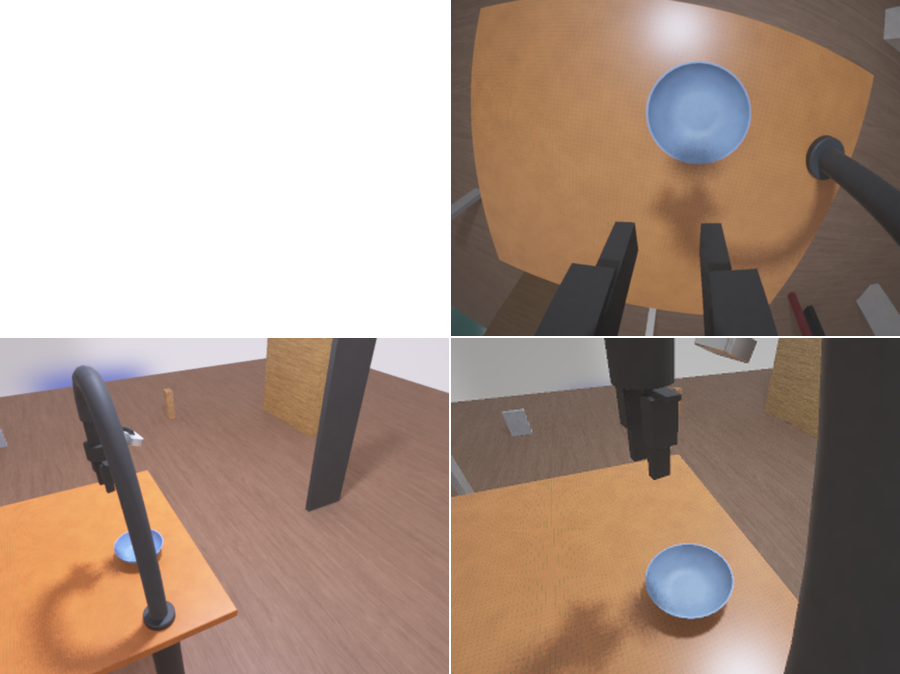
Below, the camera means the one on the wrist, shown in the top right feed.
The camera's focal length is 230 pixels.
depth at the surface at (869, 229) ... 129.0 centimeters.
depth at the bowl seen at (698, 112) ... 37.5 centimeters.
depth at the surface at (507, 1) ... 82.4 centimeters.
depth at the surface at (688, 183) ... 42.9 centimeters.
